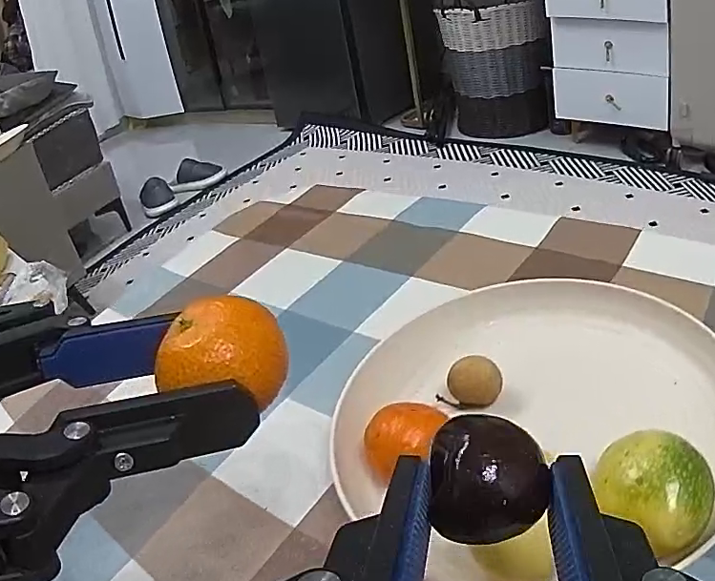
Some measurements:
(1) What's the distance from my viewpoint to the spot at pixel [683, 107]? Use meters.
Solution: 1.41 m
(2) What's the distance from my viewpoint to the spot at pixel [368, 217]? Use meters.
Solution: 0.54 m
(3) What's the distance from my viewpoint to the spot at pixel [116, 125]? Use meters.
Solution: 3.61 m
